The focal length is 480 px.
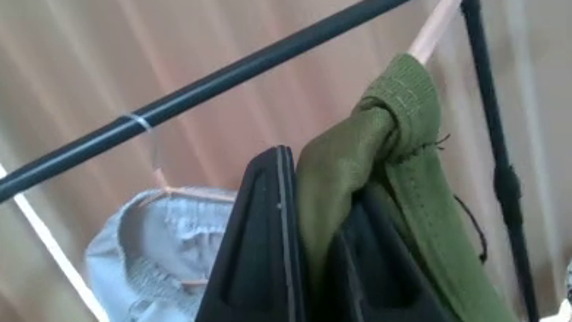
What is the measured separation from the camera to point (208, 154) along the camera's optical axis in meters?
0.68

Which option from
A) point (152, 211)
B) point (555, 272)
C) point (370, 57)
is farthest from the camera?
point (555, 272)

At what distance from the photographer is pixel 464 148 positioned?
2.996ft

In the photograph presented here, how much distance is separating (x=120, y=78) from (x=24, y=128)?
134 millimetres

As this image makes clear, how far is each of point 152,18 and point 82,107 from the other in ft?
0.47

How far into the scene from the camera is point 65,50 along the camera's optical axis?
1.854 ft

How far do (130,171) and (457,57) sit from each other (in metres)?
0.57

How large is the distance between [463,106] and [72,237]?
2.258 feet

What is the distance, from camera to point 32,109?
572 mm

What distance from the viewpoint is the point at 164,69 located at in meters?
0.62

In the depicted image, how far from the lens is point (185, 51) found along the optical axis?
24.41 inches

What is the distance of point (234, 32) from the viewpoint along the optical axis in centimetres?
63.9

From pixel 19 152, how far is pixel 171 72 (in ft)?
0.71

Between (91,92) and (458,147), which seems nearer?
(91,92)

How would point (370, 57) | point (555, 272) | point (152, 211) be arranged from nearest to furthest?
point (152, 211) → point (370, 57) → point (555, 272)

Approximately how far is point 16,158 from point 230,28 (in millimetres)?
322

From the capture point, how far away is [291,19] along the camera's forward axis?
0.66 metres

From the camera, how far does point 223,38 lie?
2.081 ft

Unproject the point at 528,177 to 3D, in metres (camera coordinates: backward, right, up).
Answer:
(-1.002, 0.500, -0.036)

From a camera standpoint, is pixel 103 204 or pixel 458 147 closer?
pixel 103 204

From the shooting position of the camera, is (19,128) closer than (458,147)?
Yes

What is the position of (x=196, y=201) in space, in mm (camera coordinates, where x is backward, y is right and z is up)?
(-511, -98, -44)

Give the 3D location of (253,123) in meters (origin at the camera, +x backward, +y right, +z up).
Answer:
(-0.690, -0.048, 0.053)
